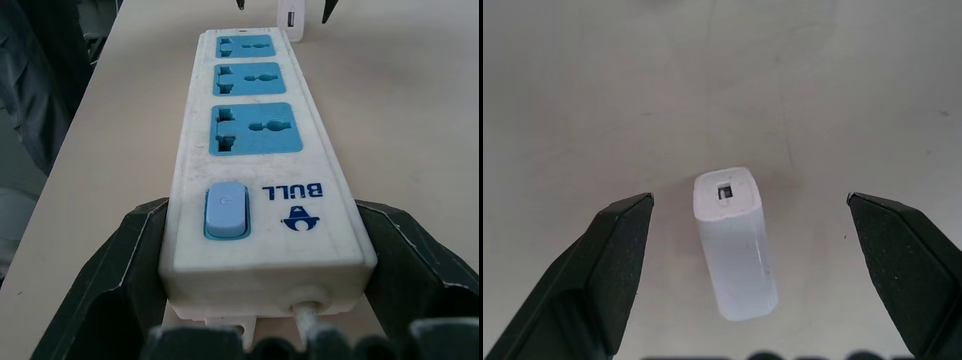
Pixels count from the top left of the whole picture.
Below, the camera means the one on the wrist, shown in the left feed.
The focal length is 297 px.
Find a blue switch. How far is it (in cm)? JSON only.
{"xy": [225, 209], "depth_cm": 7.8}
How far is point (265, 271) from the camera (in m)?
0.07
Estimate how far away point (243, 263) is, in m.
0.07
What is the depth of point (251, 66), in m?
0.15
